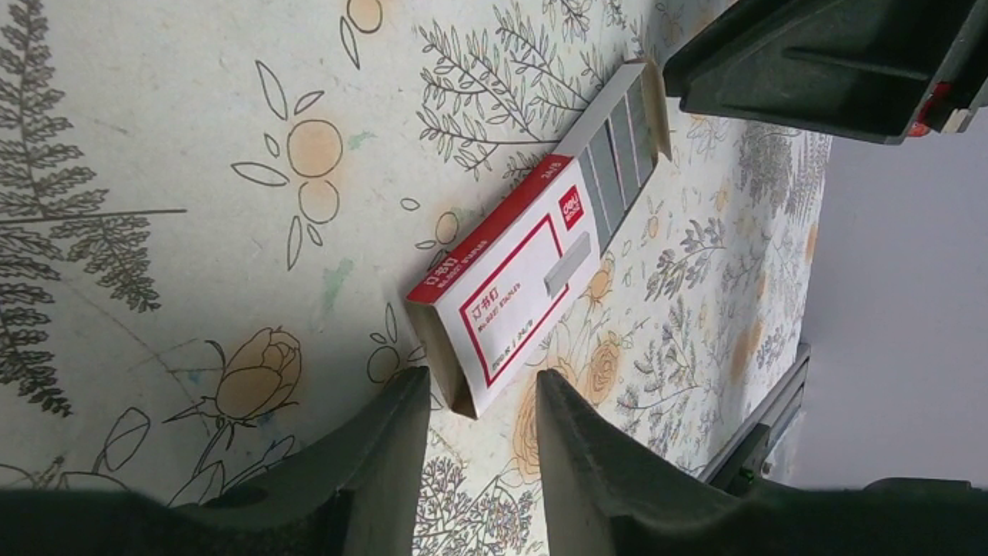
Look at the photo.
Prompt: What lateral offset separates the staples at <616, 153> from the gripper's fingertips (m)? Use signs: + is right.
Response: 0.042

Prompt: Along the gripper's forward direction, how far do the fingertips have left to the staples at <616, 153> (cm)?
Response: 7.9

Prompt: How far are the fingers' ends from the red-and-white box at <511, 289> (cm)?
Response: 2.4

